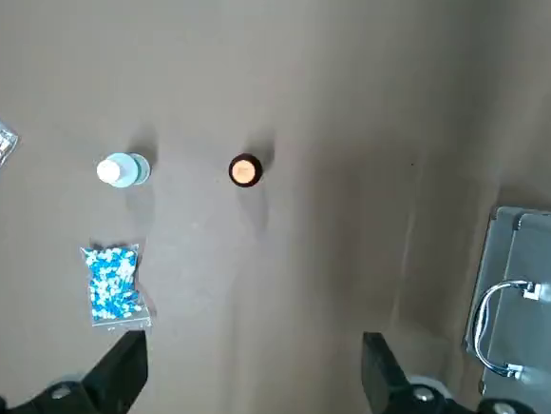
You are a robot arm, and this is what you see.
Operator: Distance of the surface at 39,253 relative to the blue pill bag at 114,283?
Robot: My estimate is 12.7 cm.
Operator: How far is the blue pill bag at 114,283 from where the picture was taken?
Robot: Depth: 56.8 cm.
Operator: How far does the surface at 516,349 lie from the point of view of this shot?
Robot: I'd estimate 41.5 cm.
Operator: Depth estimate for the surface at 533,355, please.
Robot: About 38.6 cm from the camera.
Operator: Tell me the distance from the camera to the surface at 327,58.
Robot: It's about 54.3 cm away.
Operator: In the actual world, the surface at 153,260 is how far from the surface at 533,355?
Robot: That's roughly 51.0 cm.
